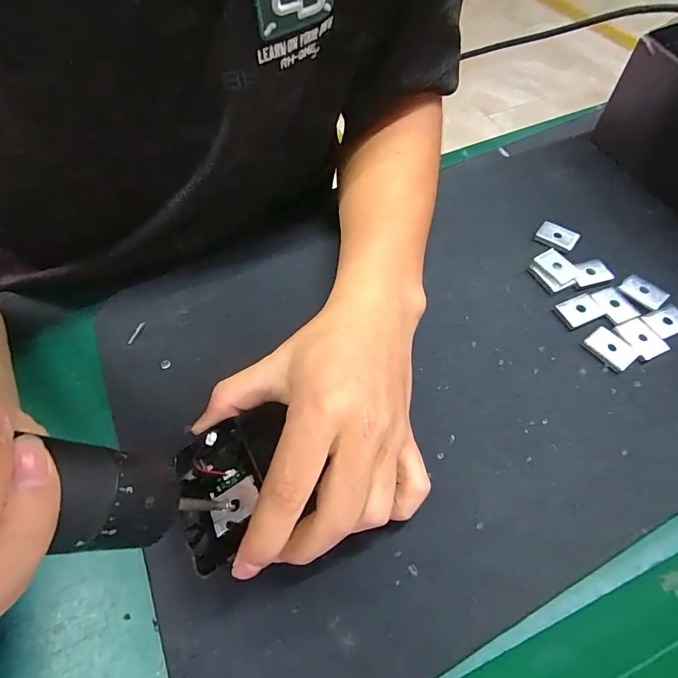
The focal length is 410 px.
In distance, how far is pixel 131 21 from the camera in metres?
0.17

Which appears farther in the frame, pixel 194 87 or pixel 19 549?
pixel 194 87

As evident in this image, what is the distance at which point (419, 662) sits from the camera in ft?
0.63

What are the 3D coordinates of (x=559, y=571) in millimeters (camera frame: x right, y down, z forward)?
(112, 118, 209)

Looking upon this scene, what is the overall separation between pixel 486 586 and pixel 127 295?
1.002 ft

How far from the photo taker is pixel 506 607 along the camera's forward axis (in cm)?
20.2

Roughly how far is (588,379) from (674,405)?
55 millimetres

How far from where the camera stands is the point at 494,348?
0.909 ft

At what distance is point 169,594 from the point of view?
0.21 meters

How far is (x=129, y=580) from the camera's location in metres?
0.22

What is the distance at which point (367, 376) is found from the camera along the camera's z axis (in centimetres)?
20.2

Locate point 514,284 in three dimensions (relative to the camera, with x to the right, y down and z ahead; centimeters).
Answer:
(12.9, -4.0, 30.4)

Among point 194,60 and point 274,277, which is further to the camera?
point 274,277

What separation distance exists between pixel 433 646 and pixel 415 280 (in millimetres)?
193

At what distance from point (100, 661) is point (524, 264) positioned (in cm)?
35.4

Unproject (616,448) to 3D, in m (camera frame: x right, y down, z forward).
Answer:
(0.161, 0.063, 0.239)

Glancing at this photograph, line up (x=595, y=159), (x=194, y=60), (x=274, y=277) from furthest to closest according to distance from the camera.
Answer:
(x=595, y=159) → (x=274, y=277) → (x=194, y=60)

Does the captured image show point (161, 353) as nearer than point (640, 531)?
No

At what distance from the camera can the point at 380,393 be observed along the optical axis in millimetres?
201

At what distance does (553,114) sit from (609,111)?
2218mm

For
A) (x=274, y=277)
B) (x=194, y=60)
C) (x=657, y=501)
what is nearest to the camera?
(x=194, y=60)

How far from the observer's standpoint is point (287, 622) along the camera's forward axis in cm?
20.2

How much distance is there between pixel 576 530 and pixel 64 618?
0.886ft
